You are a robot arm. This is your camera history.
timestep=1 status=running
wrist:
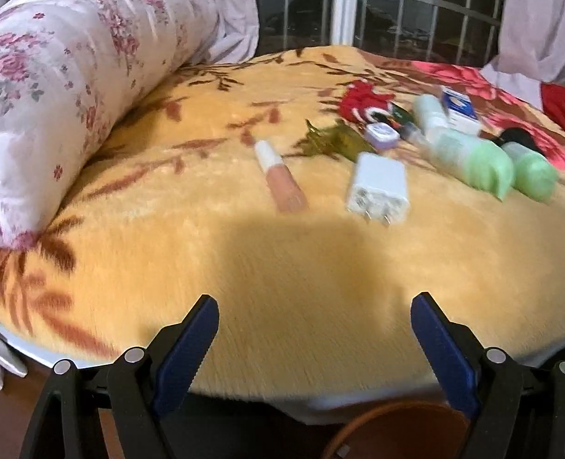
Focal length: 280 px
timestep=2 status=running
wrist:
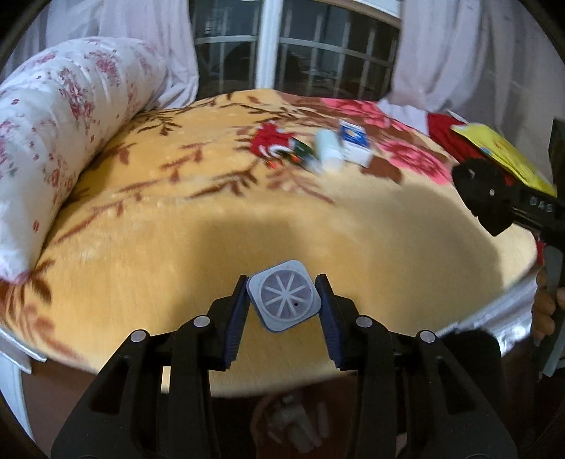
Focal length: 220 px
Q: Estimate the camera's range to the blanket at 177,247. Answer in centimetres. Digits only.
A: 15.6
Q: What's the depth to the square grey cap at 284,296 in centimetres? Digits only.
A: 9.8
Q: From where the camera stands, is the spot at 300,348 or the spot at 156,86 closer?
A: spot at 300,348
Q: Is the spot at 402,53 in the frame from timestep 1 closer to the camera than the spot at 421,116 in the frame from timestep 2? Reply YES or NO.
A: NO.
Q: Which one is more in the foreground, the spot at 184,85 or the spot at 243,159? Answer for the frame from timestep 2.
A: spot at 243,159
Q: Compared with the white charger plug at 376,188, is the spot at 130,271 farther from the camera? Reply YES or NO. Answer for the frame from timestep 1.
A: NO.
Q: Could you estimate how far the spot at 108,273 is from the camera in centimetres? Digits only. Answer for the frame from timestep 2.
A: 12.3
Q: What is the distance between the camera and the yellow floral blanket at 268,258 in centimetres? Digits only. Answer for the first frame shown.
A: 14.9
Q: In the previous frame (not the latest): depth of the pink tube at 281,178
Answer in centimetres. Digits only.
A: 19.6
